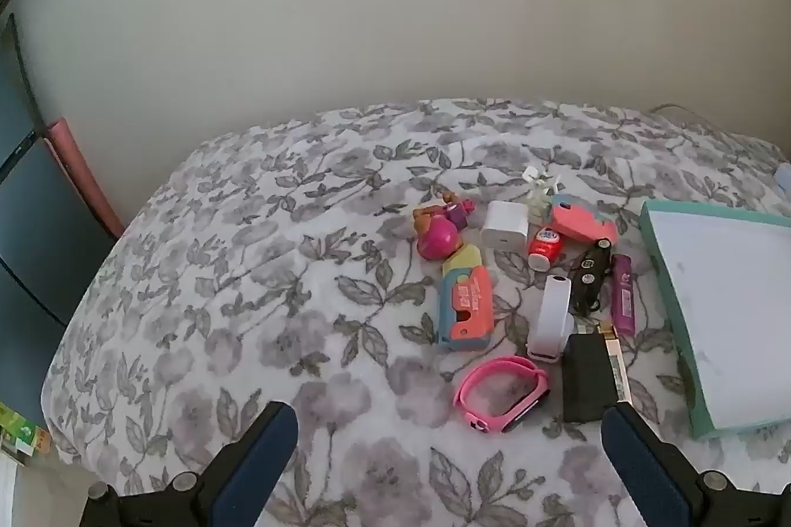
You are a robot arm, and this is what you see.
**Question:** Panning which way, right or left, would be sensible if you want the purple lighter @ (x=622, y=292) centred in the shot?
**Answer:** right

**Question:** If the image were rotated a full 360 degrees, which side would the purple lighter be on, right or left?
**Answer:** right

